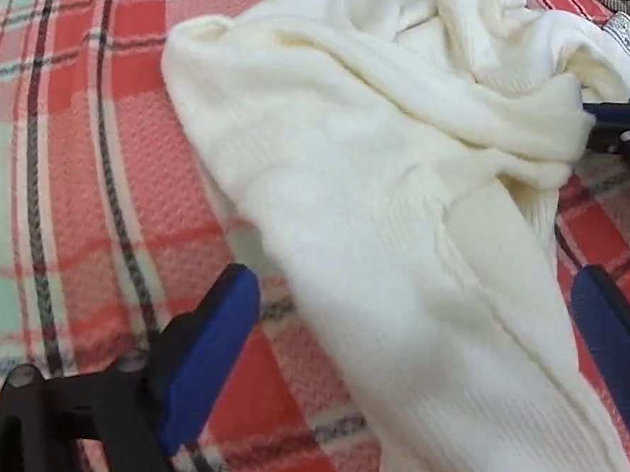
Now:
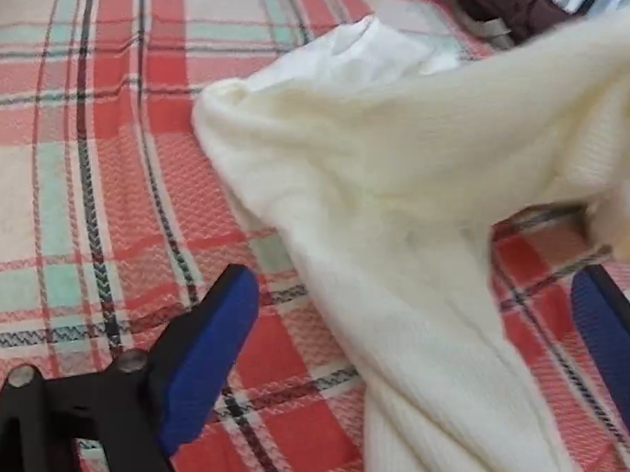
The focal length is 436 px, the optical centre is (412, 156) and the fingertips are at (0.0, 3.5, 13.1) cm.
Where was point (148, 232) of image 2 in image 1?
[92, 234]
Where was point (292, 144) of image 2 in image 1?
[283, 96]
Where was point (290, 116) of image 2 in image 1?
[283, 57]
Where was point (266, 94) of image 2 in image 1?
[253, 30]
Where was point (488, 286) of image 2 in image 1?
[553, 279]
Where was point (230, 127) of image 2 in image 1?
[204, 77]
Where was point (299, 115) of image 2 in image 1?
[295, 55]
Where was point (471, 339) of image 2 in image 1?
[515, 358]
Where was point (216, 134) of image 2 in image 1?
[188, 88]
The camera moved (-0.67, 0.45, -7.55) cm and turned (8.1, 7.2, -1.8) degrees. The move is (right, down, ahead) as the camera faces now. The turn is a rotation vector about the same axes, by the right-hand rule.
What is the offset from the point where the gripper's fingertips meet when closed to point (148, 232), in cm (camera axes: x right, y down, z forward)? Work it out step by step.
In image 1: (92, 234)
Lens distortion: too large to triangulate
Depth ≈ 18.8 cm
Right of the camera ≈ -13.3 cm
Down from the camera ≈ 3.8 cm
From the fingertips = (right, down, depth) - fingertips = (-13.3, 3.8, 18.8) - (0.0, 3.5, 13.1) = (-13.3, 0.3, 5.7) cm
Between the fingers? no
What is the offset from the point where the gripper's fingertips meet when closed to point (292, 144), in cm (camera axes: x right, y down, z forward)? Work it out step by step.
In image 1: (283, 96)
Lens distortion: small
Corrected for the turn = (283, 96) rotated by (-8.1, -7.2, 1.8) degrees = (223, 152)
Parallax in x = 223 - 292 = -69 px
Pixels from centre = 223 - 412 = -189 px
Depth = (focal length · move right - pixels from centre · move ahead) / parallax = (436 · (-0.67) - (-189) · (-7.55)) / (-69) = (-292.12 - 1426.95) / (-69) = -1719.07 / (-69) = 24.9 cm
Right of the camera ≈ -7.1 cm
Down from the camera ≈ -0.7 cm
From the fingertips = (right, down, depth) - fingertips = (-7.1, -0.7, 24.9) - (0.0, 3.5, 13.1) = (-7.1, -4.2, 11.8) cm
Between the fingers? no
